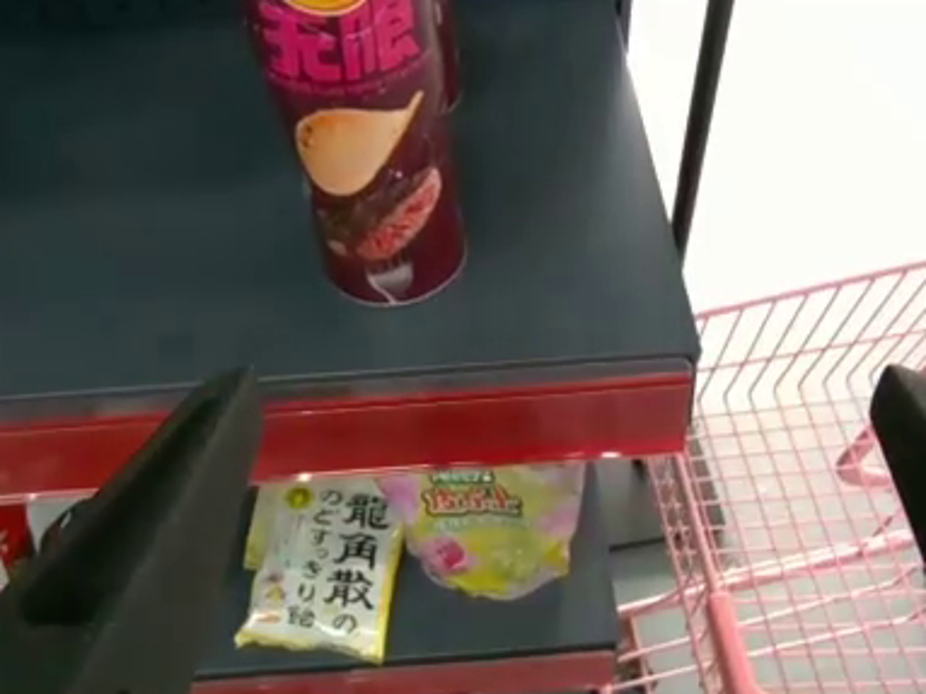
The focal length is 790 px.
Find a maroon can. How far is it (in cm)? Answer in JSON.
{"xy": [346, 37], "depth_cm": 23.9}
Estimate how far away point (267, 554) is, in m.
0.715
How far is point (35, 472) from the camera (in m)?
0.338
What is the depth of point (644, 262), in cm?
35.9
